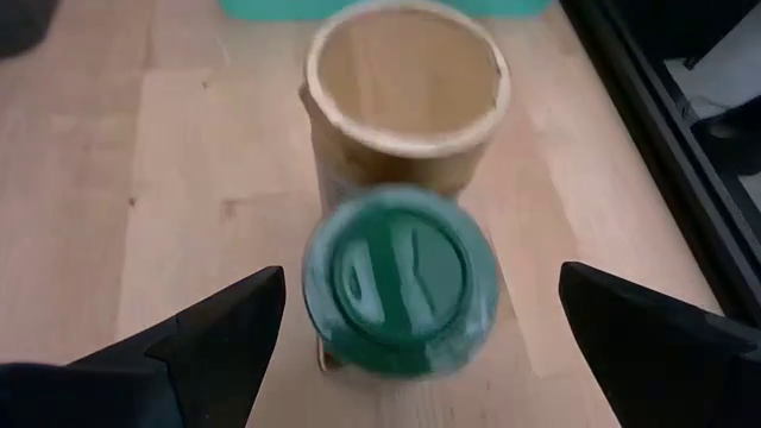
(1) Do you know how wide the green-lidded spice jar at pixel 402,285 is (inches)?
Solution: 1.7 in
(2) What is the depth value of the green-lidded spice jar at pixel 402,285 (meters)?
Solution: 0.084 m
